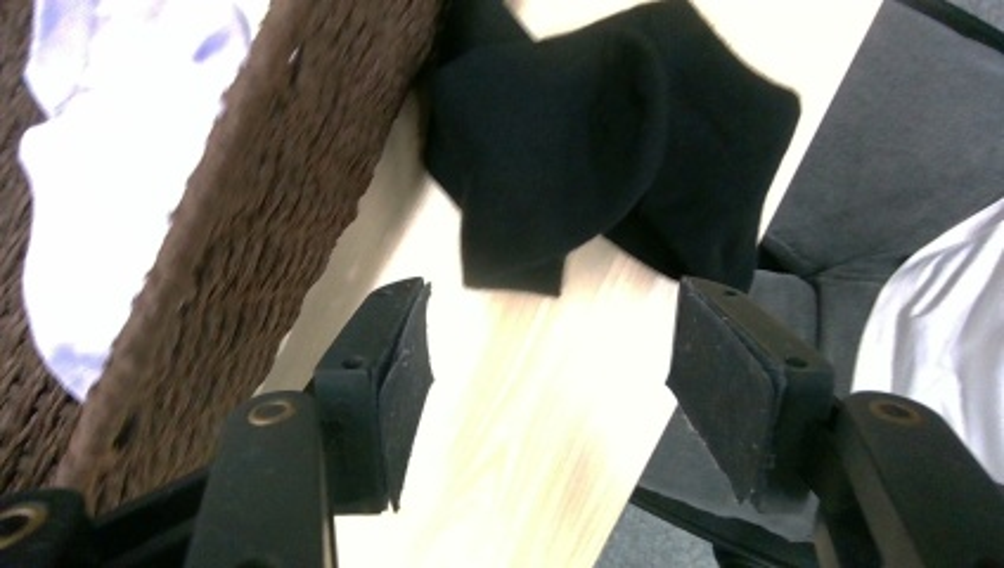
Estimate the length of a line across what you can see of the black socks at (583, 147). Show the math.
Real span ≈ 15.2 cm
Opposite edges: (425, 147), (787, 147)
Apparent span = 787 - 425 = 362 px
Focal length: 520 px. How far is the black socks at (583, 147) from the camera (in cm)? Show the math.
Depth = focal length · real span / apparent span = 520 · 15.2 / 362 = 21.8 cm
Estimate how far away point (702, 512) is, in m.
0.394
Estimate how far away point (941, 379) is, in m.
0.313
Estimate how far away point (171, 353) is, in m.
0.131
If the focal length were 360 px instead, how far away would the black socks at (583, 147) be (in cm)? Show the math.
Depth = focal length · real span / apparent span = 360 · 15.2 / 362 = 15.1 cm
